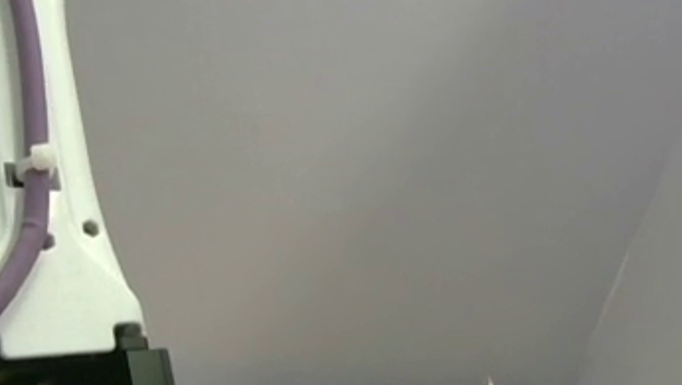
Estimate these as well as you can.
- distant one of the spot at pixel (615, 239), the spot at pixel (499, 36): spot at pixel (615, 239)
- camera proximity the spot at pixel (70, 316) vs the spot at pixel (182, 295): spot at pixel (70, 316)
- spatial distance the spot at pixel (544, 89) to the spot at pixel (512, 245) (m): 0.18
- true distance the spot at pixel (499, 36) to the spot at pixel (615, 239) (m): 0.32
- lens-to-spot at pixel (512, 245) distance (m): 0.98
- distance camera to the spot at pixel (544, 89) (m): 0.92
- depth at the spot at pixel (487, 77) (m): 0.89
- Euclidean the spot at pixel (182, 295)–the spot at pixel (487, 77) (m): 0.37
